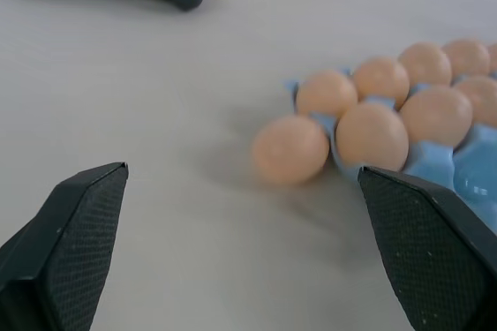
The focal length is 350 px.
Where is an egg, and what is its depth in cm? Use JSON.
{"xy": [383, 150], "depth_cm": 17.6}
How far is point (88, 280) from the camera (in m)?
0.074
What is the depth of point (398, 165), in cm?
17.7
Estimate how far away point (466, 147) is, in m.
0.184
